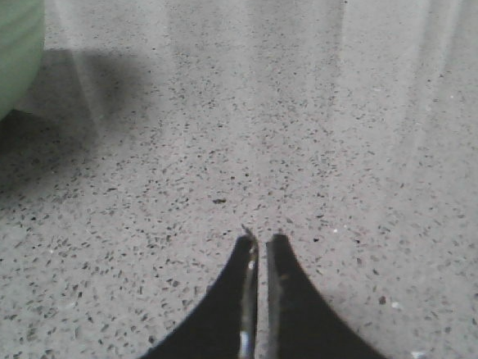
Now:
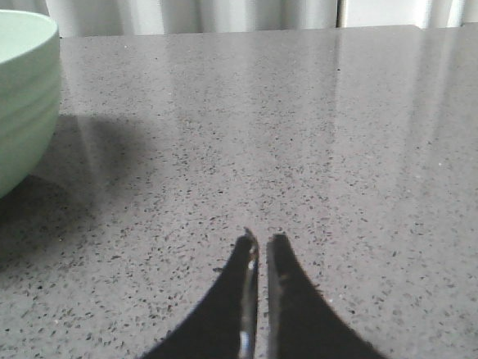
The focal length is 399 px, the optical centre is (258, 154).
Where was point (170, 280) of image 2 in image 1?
[169, 211]
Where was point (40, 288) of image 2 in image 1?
[34, 219]
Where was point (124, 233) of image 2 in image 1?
[120, 166]
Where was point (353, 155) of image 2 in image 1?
[360, 88]
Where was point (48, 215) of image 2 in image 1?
[40, 149]
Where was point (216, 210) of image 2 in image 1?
[215, 143]
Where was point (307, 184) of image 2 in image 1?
[311, 117]
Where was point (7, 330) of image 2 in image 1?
[1, 260]
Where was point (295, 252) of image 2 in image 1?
[298, 184]
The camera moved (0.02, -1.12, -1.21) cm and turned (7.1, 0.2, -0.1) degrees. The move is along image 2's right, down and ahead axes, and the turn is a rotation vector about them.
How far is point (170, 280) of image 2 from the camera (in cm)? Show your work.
Same point in image 1: (169, 211)
Lens distortion: small
Without the rotation = (169, 211) rotated by (-7.1, -0.2, 0.1) degrees = (165, 263)
Parallax in y = 263 − 280 = -17 px
Pixels from centre = 263 − 154 = 109 px
Depth = (focal length × move down − pixels from centre × move ahead) / parallax = (399 × (-1.12) − 109 × (-1.21)) / (-17) = (-446.88 − (-131.89)) / (-17) = -314.99 / (-17) = 18.5 cm
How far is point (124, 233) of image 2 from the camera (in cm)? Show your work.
Same point in image 1: (120, 166)
Lens distortion: small
Without the rotation = (120, 166) rotated by (-7.1, -0.2, 0.1) degrees = (117, 216)
Parallax in y = 216 − 233 = -17 px
Pixels from centre = 216 − 154 = 62 px
Depth = (focal length × move down − pixels from centre × move ahead) / parallax = (399 × (-1.12) − 62 × (-1.21)) / (-17) = (-446.88 − (-75.02)) / (-17) = -371.86 / (-17) = 21.9 cm
